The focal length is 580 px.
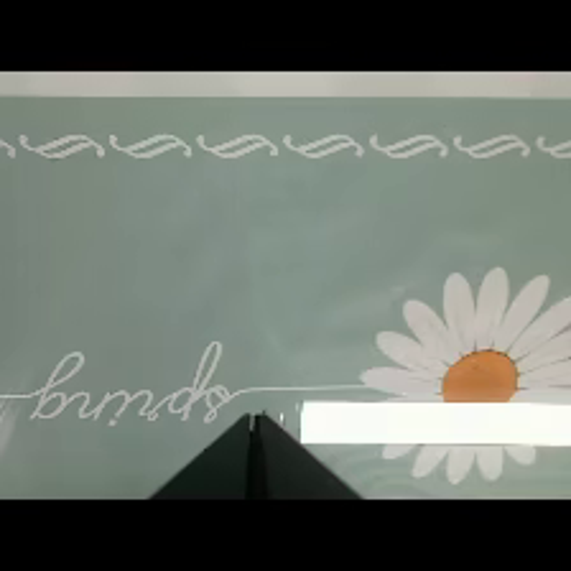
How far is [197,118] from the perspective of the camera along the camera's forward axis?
0.251 meters

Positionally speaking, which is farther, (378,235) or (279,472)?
(378,235)

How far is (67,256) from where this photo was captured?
27.1 cm

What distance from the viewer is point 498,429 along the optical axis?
1.076ft

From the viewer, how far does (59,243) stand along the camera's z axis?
0.269m

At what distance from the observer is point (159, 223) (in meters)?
0.269

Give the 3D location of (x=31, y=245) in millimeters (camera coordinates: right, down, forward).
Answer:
(-99, -33, 268)

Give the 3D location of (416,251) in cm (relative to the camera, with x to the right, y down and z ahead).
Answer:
(8.2, -3.2, 28.4)

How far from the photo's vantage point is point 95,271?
10.84 inches

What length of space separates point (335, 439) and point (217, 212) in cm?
14.4

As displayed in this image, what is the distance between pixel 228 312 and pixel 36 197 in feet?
0.336

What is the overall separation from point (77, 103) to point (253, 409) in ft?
0.566

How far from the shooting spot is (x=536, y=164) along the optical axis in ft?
0.884

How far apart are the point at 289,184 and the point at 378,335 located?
91mm

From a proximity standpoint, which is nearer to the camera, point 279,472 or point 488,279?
point 279,472

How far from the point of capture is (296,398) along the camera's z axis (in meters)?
0.314

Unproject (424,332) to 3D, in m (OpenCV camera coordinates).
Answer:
(0.091, 0.008, 0.302)

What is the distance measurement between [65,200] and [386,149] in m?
0.146

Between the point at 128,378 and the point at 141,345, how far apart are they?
2.1 cm

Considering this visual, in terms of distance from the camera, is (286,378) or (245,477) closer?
(245,477)

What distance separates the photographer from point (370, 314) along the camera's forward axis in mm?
295
